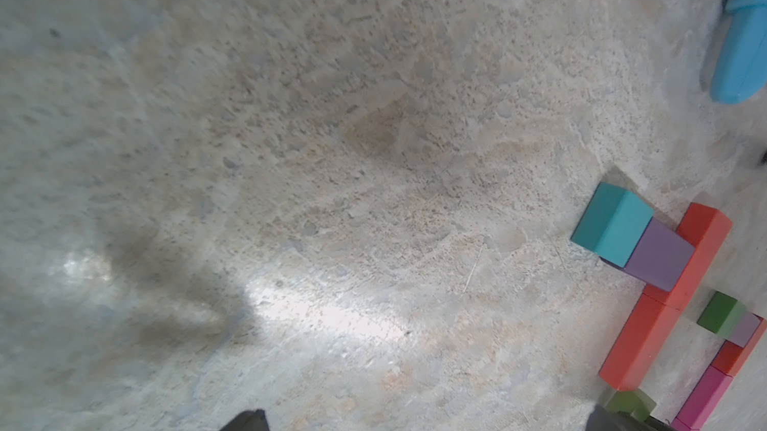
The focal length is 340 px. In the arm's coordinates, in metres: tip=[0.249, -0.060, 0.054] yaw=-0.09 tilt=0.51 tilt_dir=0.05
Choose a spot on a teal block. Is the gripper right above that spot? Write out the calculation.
Teal block: pixel (613, 223)
Spot straight below the gripper: (375, 329)
Gap right in the image ≈ 0.109 m
Gap up in the image ≈ 0.024 m
Image right, in the arm's axes = (cos(yaw), sin(yaw)) = (cos(-0.09), sin(-0.09)) = (0.996, -0.090)
Image up, in the arm's axes = (-sin(yaw), cos(yaw)) = (0.090, 0.996)
Move = gap right × image right + gap up × image up = 0.109 × (0.996, -0.090) + 0.024 × (0.090, 0.996) = (0.111, 0.014) m
Goal = tip + move = (0.249, -0.060) + (0.111, 0.014) = (0.360, -0.046) m
Length of the move = √(0.111² + 0.014²) = 0.112 m
Lined up (within 0.02 m)? 0.112 ≥ 0.02, so no
